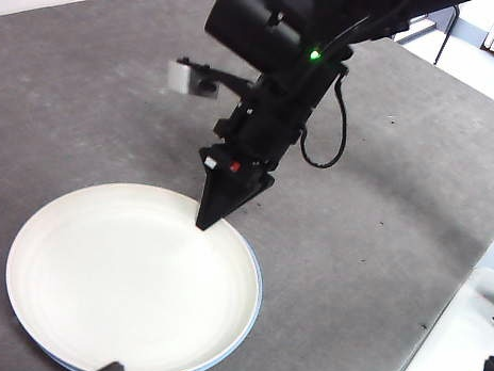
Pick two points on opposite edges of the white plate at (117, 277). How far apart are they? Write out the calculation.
Physical size ≈ 23.0 cm
Edge pixels: (8, 256), (258, 311)
Apparent size = √((258 − 8)² + (311 − 256)²) = 256 px
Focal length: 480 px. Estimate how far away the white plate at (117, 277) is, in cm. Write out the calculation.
Depth = focal length × physical size ÷ apparent size = 480 × 23.0 ÷ 256 = 43.1 cm
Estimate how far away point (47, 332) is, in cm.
41.7
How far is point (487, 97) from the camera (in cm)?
98.5
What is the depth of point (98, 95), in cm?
67.8
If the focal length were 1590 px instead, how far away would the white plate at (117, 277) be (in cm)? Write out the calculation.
Depth = focal length × physical size ÷ apparent size = 1590 × 23.0 ÷ 256 = 142.9 cm
